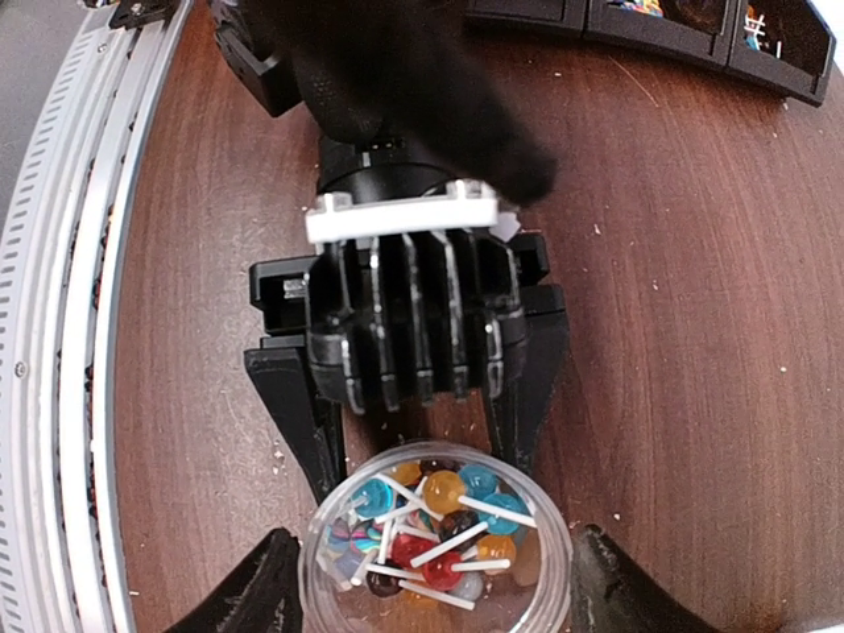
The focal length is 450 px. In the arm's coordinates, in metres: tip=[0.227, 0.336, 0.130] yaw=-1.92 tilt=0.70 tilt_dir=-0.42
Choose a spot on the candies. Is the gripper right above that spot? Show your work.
Candies: pixel (435, 521)
Where the gripper would land: (427, 519)
Error right in the picture ≈ 0.003 m
Error up in the picture ≈ -0.001 m
Picture right, in the arm's axes = (cos(yaw), sin(yaw)) = (cos(-1.92), sin(-1.92)) = (-0.342, -0.940)
Picture up, in the arm's axes = (-sin(yaw), cos(yaw)) = (0.940, -0.342)
Move = error right · picture right + error up · picture up = 0.003 · (-0.342, -0.940) + (-0.001) · (0.940, -0.342) = (-0.002, -0.002) m
Goal = tip + move = (0.227, 0.336) + (-0.002, -0.002) = (0.225, 0.334) m
Length of the move = √((-0.002)² + (-0.002)²) = 0.003 m
Lined up (within 0.02 m)? 0.003 < 0.02, so yes
